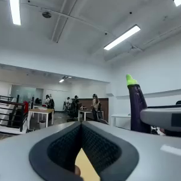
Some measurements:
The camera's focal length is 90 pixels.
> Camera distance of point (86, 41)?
From the viewpoint of this photo, point (86, 41) is 346.1 cm away.
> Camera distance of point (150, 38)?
From the viewpoint of this photo, point (150, 38) is 287.4 cm away.
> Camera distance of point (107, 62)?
From the viewpoint of this photo, point (107, 62) is 467.5 cm away.
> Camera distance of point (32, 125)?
From the viewpoint of this photo, point (32, 125) is 355.7 cm away.
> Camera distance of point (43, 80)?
From the viewpoint of this photo, point (43, 80) is 578.5 cm away.
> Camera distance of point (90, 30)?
From the viewpoint of this photo, point (90, 30) is 282.9 cm away.
